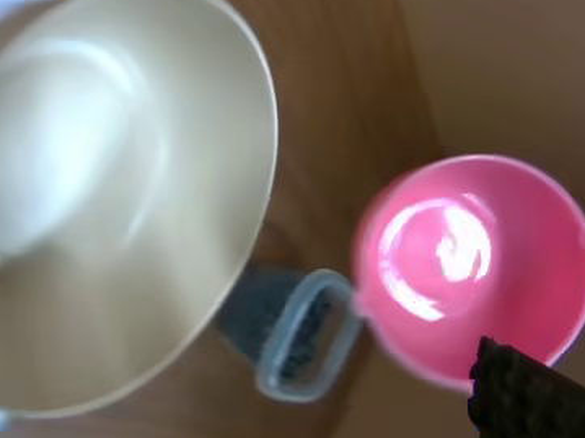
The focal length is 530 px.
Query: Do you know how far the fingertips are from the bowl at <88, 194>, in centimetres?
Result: 18.1 centimetres
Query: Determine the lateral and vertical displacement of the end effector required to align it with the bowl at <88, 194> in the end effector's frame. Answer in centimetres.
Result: left: 7.1 centimetres, then down: 4.9 centimetres
